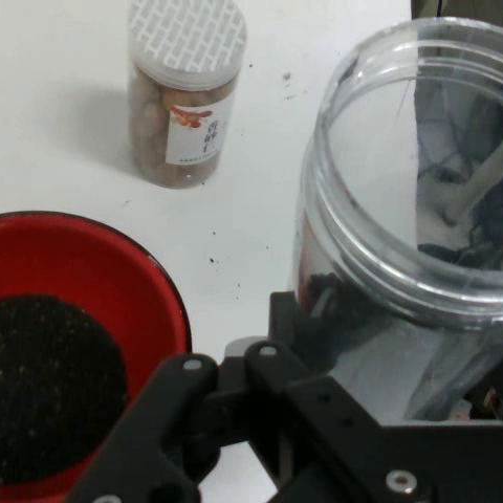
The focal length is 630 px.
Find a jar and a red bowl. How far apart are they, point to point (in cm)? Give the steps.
Jar: at (186, 44), depth ~ 33.8 cm
Red bowl: at (69, 257), depth ~ 35.9 cm
Gap across the image ~ 13.3 cm
Depth gap = 35.9 - 33.8 = 2.1 cm
Total distance = sqrt(gap across the image**2 + depth gap**2) = sqrt(13.3**2 + 2.1**2) = 13.5 cm
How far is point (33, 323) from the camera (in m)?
0.36
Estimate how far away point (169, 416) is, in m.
0.12
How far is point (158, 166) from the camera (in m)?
0.41
